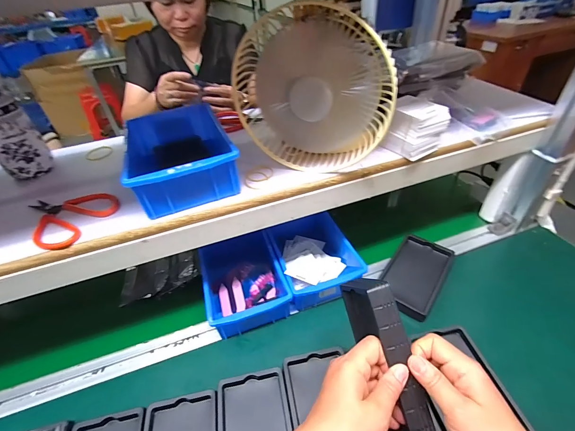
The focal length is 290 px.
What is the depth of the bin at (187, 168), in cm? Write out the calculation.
Edge pixels: (120, 181), (236, 147)
Real span across the line of sight ≈ 17.4 cm
Span in the image = √((236 − 120)² + (181 − 147)²) = 121 px
Depth = focal length × real span / span in the image = 290 × 17.4 / 121 = 41.7 cm
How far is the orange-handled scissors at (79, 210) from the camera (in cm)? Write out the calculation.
Edge pixels: (29, 206), (115, 196)
Real span across the line of sight ≈ 11.4 cm
Span in the image = √((115 − 29)² + (206 − 196)²) = 87 px
Depth = focal length × real span / span in the image = 290 × 11.4 / 87 = 38.0 cm
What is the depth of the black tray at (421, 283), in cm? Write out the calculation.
Edge pixels: (435, 243), (401, 311)
Real span across the line of sight ≈ 14.0 cm
Span in the image = √((435 − 401)² + (311 − 243)²) = 76 px
Depth = focal length × real span / span in the image = 290 × 14.0 / 76 = 53.4 cm
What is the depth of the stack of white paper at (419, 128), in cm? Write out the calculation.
Edge pixels: (425, 98), (403, 157)
Real span across the line of sight ≈ 9.2 cm
Span in the image = √((425 − 403)² + (157 − 98)²) = 63 px
Depth = focal length × real span / span in the image = 290 × 9.2 / 63 = 42.3 cm
